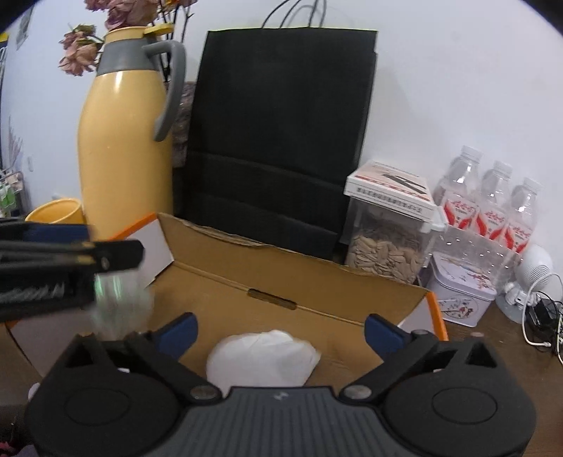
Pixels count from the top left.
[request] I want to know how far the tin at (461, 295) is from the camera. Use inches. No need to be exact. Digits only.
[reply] 11
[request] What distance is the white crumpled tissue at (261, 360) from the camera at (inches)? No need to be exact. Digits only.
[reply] 8
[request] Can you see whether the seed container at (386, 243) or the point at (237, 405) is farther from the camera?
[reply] seed container at (386, 243)
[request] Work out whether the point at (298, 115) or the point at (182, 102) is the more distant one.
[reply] point at (182, 102)
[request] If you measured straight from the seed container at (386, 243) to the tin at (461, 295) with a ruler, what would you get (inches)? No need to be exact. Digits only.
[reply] 5
